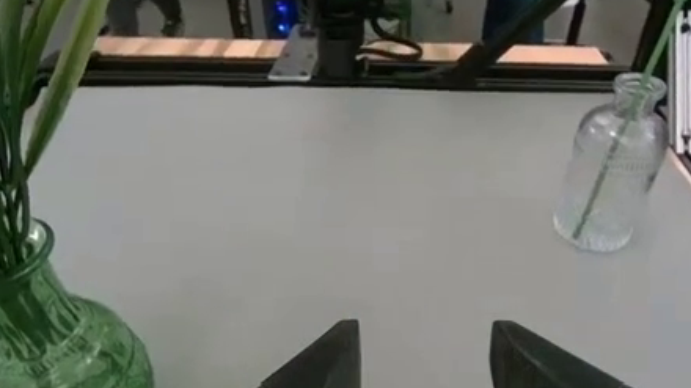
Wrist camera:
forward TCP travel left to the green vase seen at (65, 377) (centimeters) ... 9.7
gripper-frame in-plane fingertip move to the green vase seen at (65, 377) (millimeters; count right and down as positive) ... -151, 72
